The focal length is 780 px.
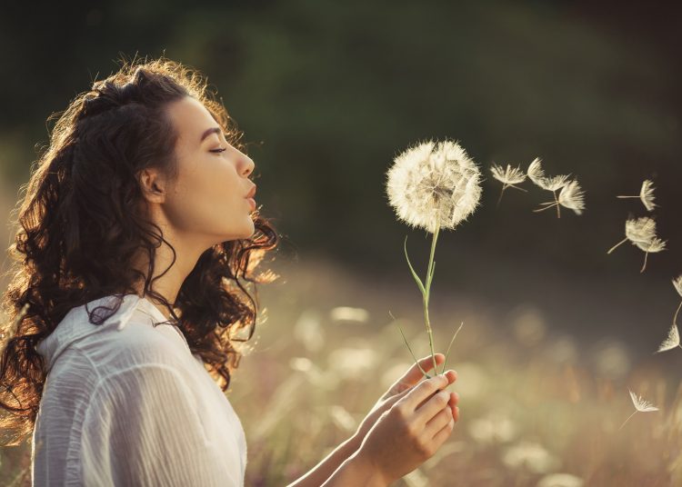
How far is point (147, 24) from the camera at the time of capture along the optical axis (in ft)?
45.6

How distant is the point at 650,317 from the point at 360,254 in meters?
4.74

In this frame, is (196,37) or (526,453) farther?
(196,37)

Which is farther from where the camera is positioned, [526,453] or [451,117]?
[451,117]

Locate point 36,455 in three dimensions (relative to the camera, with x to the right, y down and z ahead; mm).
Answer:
(-728, 508, 1859)

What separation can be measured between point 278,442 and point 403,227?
10379 mm

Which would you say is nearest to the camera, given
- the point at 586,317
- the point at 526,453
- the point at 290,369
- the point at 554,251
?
the point at 526,453

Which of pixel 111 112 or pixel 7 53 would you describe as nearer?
pixel 111 112

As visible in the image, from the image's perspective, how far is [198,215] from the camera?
222cm

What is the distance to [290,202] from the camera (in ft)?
45.5

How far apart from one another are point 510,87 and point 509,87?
2 cm

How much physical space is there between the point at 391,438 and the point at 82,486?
0.73 m

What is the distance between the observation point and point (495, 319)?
943 centimetres

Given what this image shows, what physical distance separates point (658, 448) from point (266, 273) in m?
1.93

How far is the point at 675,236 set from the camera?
11.8m

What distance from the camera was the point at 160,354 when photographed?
1.82 m

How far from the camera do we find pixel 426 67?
14.5 m

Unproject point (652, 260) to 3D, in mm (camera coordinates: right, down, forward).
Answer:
(5182, 280, 12930)

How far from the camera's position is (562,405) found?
4.59m

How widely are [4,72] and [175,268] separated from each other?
43.5 ft

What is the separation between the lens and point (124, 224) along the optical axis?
7.16 feet

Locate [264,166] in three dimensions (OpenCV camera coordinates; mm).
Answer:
(-1377, -1377, 13930)

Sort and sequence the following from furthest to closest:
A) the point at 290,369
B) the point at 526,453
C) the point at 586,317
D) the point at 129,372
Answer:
the point at 586,317, the point at 290,369, the point at 526,453, the point at 129,372
